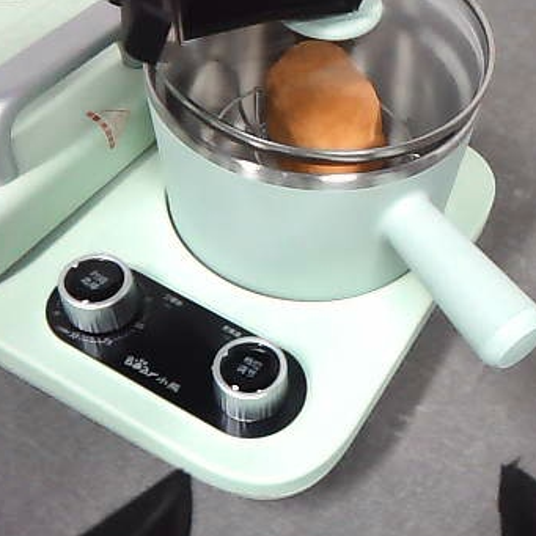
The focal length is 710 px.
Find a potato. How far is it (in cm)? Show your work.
Position in the image: (321, 98)
Edges: (267, 98), (376, 93)
Size in pixels = √((376 − 267)² + (98 − 93)²) = 109 px
True size ≈ 5.2 cm
Depth = focal length × true size ÷ size in pixels = 710 × 5.2 ÷ 109 = 33.9 cm
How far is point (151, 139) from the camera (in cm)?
40.2
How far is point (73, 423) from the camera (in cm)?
36.8
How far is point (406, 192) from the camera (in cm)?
30.9
